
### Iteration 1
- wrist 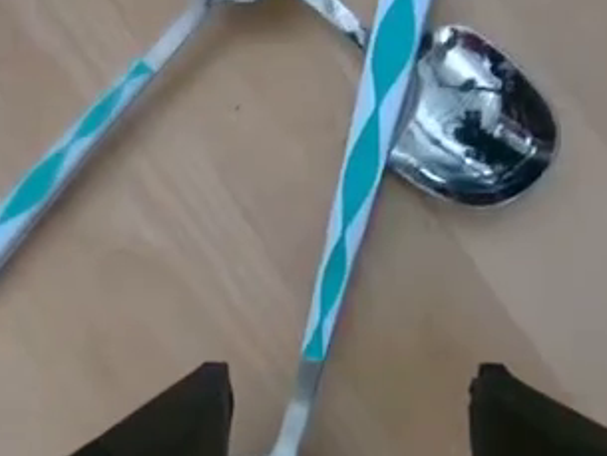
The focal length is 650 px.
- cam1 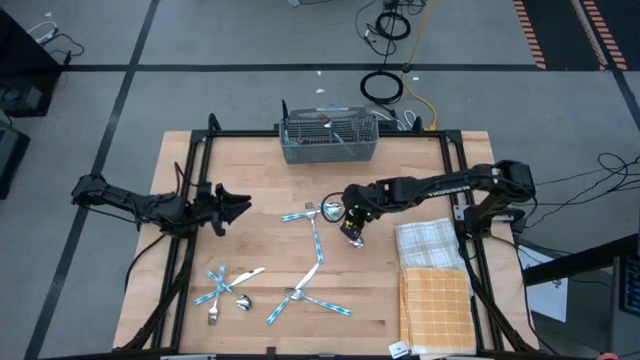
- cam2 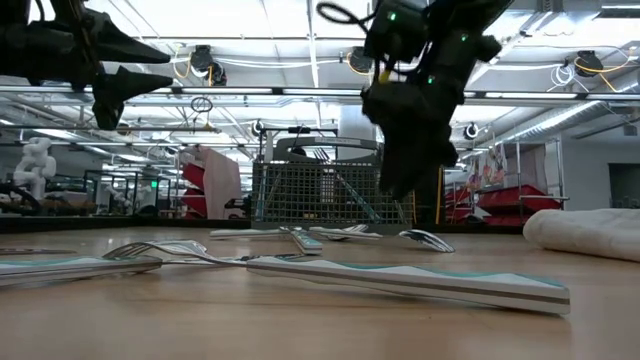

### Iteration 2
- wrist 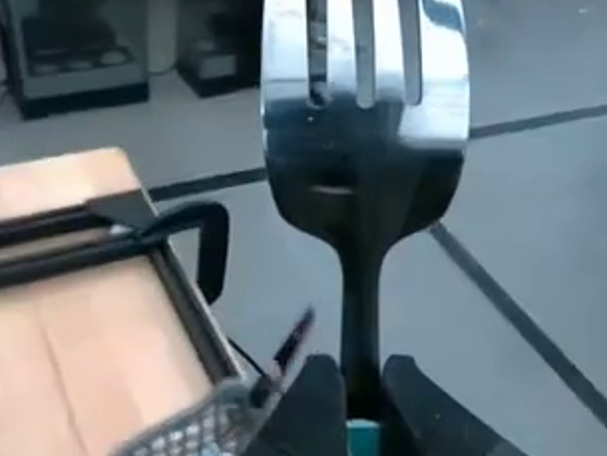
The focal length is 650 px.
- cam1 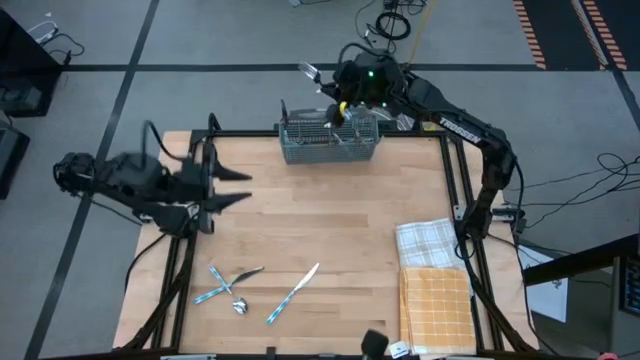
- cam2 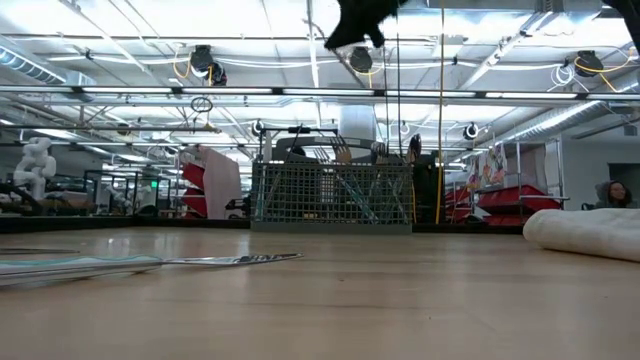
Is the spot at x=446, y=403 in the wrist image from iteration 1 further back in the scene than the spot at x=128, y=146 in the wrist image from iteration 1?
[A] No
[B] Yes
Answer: [A] No
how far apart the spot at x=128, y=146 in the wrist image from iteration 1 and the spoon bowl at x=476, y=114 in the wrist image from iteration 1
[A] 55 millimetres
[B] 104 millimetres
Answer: [B] 104 millimetres
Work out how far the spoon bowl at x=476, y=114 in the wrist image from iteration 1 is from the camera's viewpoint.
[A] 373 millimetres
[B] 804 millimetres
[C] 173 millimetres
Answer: [C] 173 millimetres
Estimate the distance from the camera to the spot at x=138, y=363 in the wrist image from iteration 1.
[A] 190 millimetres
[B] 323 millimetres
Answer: [A] 190 millimetres
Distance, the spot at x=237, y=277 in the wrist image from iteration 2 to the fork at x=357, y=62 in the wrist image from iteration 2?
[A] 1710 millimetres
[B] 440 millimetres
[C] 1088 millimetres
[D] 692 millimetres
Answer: [A] 1710 millimetres
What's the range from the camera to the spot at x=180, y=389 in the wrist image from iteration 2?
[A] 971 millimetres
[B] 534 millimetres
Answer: [B] 534 millimetres
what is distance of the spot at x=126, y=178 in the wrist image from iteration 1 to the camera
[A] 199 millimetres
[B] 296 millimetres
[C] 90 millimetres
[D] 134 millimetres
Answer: [A] 199 millimetres
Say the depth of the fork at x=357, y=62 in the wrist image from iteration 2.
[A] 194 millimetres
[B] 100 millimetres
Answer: [B] 100 millimetres
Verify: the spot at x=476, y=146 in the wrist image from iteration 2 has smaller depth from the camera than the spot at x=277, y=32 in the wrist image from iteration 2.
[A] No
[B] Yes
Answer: [A] No
